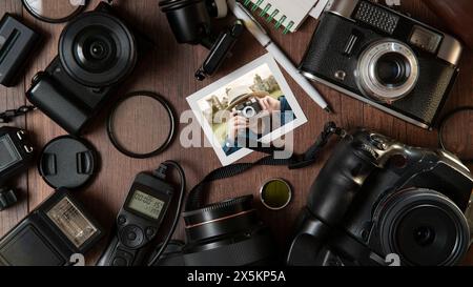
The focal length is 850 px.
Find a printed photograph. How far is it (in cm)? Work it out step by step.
Position in the image: (247, 109)
Endpoints: (205, 131), (289, 88)
Size in pixels = sqrt((289 - 205)^2 + (131 - 88)^2) = 94 px
Actual size ≈ 8.6 cm
Depth = focal length * actual size / size in pixels = 850 * 8.6 / 94 = 77.8 cm
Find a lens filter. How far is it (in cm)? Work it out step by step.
Position in the image: (141, 125)
Endpoints: (111, 142), (170, 107)
Size in pixels = sqrt((170 - 111)^2 + (142 - 107)^2) = 69 px
Actual size ≈ 6.2 cm
Depth = focal length * actual size / size in pixels = 850 * 6.2 / 69 = 76.4 cm
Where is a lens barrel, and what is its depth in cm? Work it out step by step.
Position in the image: (424, 228)
Endpoints: (379, 211), (468, 246)
Size in pixels = sqrt((468 - 379)^2 + (246 - 211)^2) = 96 px
Actual size ≈ 7.6 cm
Depth = focal length * actual size / size in pixels = 850 * 7.6 / 96 = 67.3 cm
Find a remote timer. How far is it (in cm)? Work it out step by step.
Position in the image: (138, 221)
Endpoints: (117, 265), (159, 179)
Size in pixels = sqrt((159 - 117)^2 + (265 - 179)^2) = 96 px
Actual size ≈ 8.5 cm
Depth = focal length * actual size / size in pixels = 850 * 8.5 / 96 = 75.3 cm
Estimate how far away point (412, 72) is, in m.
0.728
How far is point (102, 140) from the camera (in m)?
0.767
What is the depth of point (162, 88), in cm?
76.6
